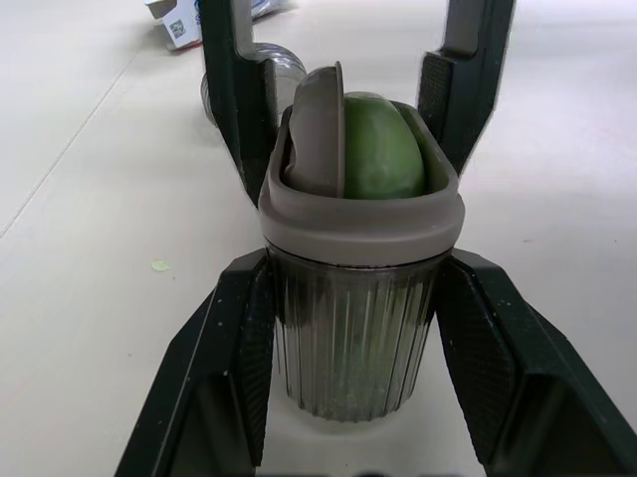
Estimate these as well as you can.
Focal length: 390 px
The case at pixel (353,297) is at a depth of 8 cm.
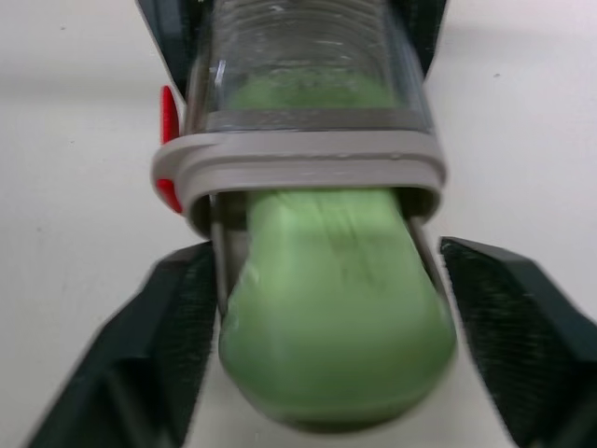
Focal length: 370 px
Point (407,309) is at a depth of 7 cm.
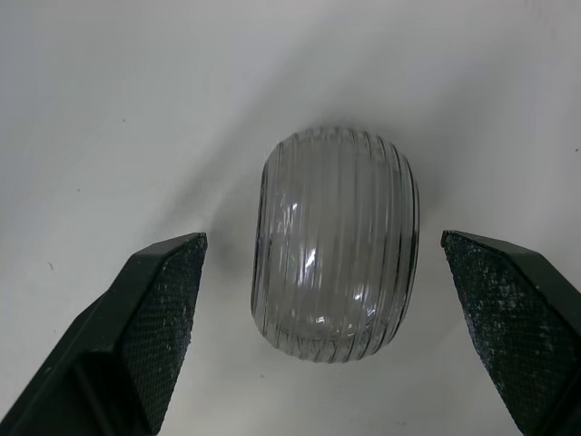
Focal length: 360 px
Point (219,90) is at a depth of 12 cm.
